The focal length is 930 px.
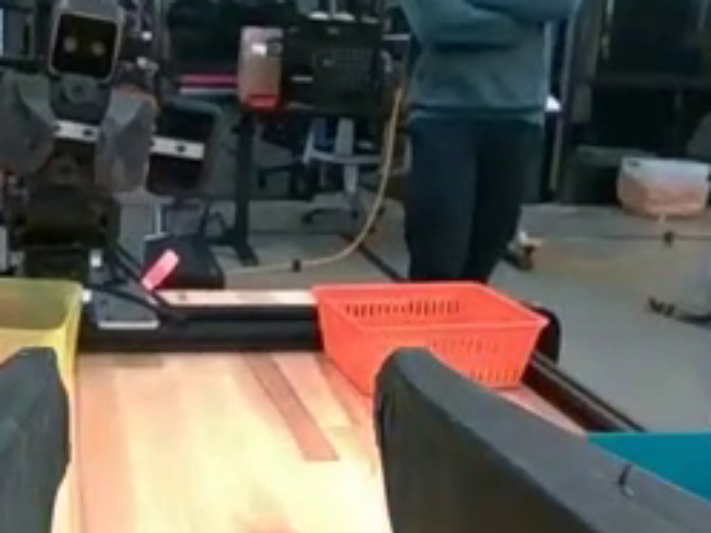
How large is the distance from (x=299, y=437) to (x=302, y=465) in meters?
0.044

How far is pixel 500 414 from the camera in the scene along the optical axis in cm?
9.2

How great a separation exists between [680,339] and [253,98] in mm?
1844

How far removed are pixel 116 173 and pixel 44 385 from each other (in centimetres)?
47.6

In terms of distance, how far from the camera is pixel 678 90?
201.23 inches

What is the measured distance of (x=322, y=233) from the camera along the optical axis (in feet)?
14.412

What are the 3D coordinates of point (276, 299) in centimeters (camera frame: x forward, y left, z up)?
(92.7, 8.1, -3.2)

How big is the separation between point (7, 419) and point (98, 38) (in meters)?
0.535

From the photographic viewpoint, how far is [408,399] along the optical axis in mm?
100

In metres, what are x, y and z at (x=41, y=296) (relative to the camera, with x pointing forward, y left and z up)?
(0.695, 0.243, -0.024)

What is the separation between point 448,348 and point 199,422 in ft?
0.646

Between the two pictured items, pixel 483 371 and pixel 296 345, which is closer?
pixel 483 371

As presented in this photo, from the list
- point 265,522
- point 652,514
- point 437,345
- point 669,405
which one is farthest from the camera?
point 669,405

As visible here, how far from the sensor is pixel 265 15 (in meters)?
4.149

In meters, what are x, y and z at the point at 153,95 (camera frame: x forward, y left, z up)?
(0.580, 0.129, 0.109)

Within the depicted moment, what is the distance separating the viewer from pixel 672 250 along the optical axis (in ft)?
16.611

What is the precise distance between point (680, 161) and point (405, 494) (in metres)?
5.387

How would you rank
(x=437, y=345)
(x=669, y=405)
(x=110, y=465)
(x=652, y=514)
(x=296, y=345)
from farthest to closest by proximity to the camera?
(x=669, y=405) → (x=296, y=345) → (x=437, y=345) → (x=110, y=465) → (x=652, y=514)

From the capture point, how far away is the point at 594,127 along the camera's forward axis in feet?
16.670

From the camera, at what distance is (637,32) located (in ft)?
16.378

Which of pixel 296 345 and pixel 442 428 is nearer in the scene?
pixel 442 428

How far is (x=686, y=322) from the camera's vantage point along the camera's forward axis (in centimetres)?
398.7

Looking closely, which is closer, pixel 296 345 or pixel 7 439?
pixel 7 439
